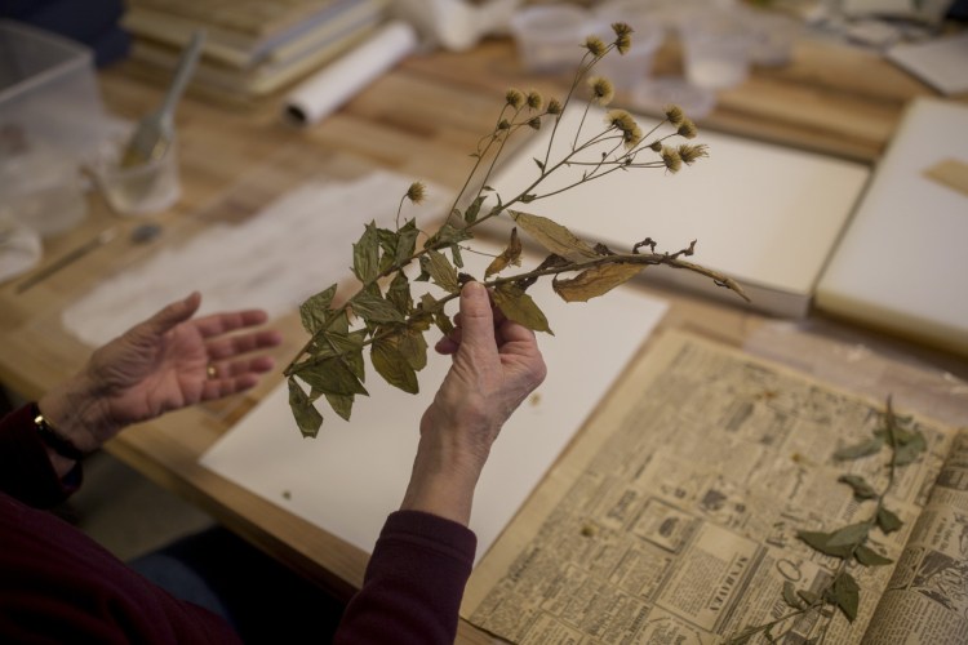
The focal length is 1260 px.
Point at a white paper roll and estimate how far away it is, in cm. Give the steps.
Pixel: (349, 74)
Edges: (285, 120), (412, 29)
Size in the image = sqrt((412 - 285)^2 + (120 - 29)^2) = 156 px
Physical size ≈ 18.8 cm
Depth = focal length * physical size / size in the image = 1260 * 18.8 / 156 = 151.8 cm
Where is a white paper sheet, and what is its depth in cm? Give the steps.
Pixel: (391, 421)
Edges: (252, 490), (666, 305)
Size in the image = sqrt((666 - 252)^2 + (490 - 305)^2) = 453 px
Physical size ≈ 38.1 cm
Depth = focal length * physical size / size in the image = 1260 * 38.1 / 453 = 106.0 cm
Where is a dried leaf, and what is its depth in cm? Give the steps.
Pixel: (595, 281)
Edges: (556, 293), (644, 267)
Size in the image = sqrt((644 - 556)^2 + (293 - 267)^2) = 92 px
Physical size ≈ 6.4 cm
Depth = focal length * physical size / size in the image = 1260 * 6.4 / 92 = 87.7 cm
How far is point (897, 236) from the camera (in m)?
1.129
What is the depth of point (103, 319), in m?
1.212
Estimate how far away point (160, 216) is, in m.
1.356
